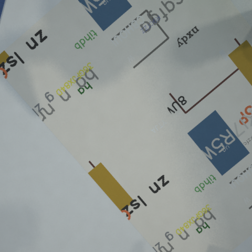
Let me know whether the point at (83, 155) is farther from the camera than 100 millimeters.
Yes.
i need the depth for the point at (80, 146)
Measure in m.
About 0.265 meters.
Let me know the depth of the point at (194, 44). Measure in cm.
About 27.0 centimeters.
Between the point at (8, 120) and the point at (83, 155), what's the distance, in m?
About 0.079 meters.
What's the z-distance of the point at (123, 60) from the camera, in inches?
About 10.4 inches.
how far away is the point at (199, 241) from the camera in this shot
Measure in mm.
About 287 millimeters.
